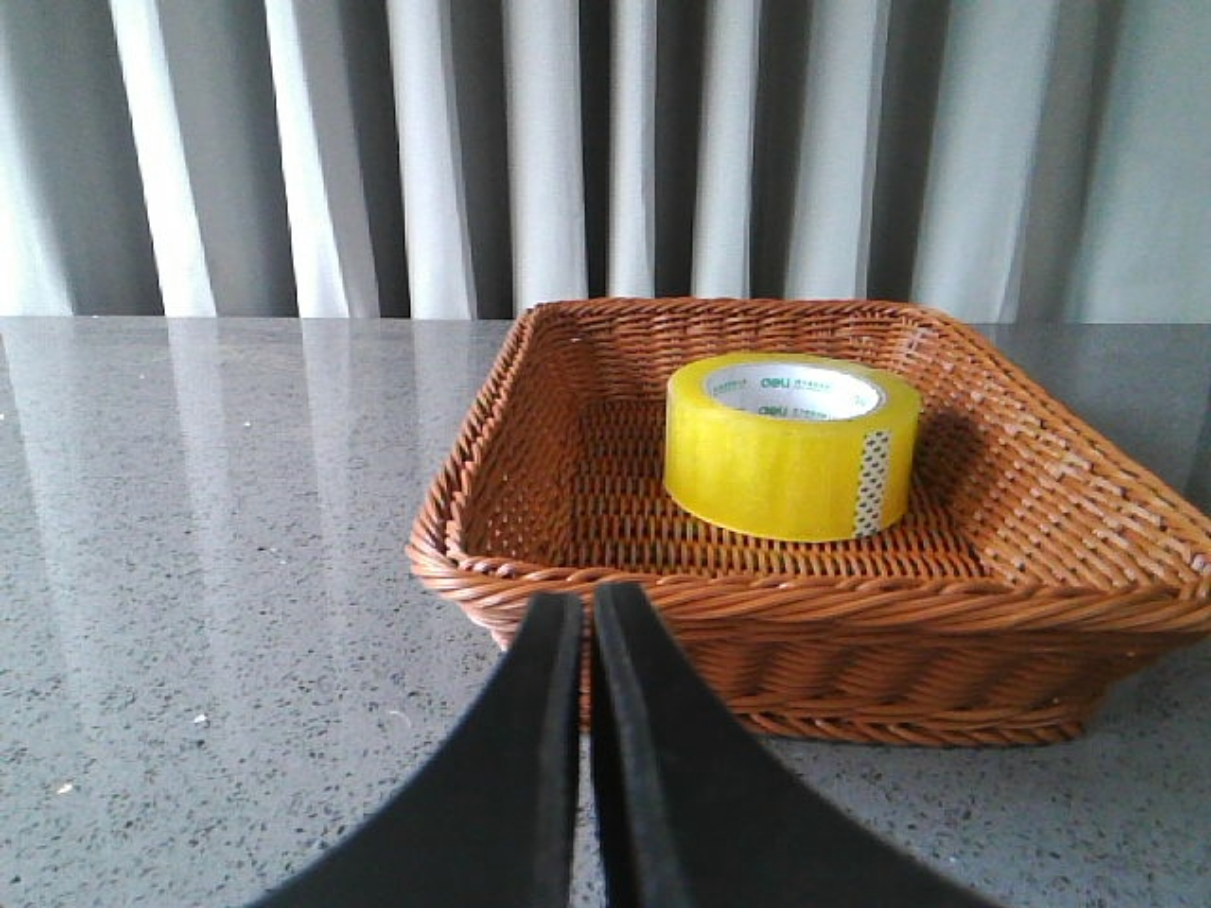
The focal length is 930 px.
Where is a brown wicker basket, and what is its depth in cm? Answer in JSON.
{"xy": [1045, 566], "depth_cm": 33.8}
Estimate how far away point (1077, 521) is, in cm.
33.1
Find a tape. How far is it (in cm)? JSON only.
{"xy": [788, 445], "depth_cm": 37.2}
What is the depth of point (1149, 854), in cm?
24.9
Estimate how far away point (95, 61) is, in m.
0.74
